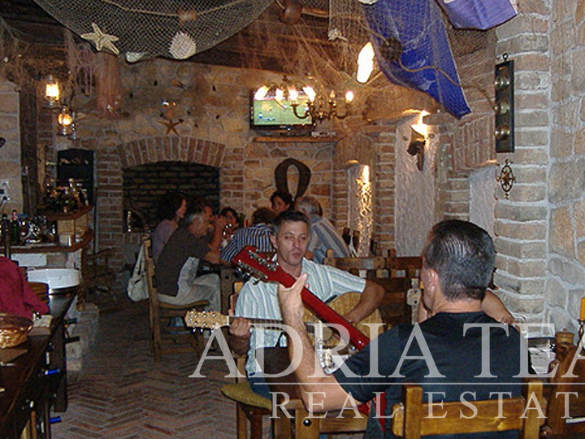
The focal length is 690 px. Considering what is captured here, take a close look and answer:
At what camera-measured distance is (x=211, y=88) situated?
958 cm

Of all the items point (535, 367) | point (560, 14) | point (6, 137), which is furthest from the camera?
point (6, 137)

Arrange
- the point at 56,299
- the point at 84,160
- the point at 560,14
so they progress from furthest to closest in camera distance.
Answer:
the point at 84,160
the point at 56,299
the point at 560,14

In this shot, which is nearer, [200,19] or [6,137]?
[200,19]

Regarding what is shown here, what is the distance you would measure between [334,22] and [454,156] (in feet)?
5.03

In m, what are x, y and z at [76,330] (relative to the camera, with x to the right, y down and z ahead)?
(-1.84, 0.94, 5.91)

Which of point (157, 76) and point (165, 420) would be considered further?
point (157, 76)

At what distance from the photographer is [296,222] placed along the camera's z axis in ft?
12.0

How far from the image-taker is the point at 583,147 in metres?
3.12

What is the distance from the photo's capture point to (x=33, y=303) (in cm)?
347

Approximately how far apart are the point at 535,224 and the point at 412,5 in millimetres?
1340

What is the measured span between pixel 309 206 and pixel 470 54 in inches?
98.0

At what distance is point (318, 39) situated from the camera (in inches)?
238

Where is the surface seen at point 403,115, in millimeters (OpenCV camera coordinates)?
(1006, -946, 6203)

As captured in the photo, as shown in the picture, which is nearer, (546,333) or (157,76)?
(546,333)

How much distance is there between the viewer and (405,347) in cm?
190

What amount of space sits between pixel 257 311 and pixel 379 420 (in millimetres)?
1479

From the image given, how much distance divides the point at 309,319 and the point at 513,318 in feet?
3.33

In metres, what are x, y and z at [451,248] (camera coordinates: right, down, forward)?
(0.46, 0.08, 1.99)

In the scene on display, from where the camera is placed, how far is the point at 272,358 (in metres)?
3.06

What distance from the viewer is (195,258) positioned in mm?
6071

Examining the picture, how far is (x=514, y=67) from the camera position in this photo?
352cm

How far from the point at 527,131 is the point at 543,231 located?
522 millimetres
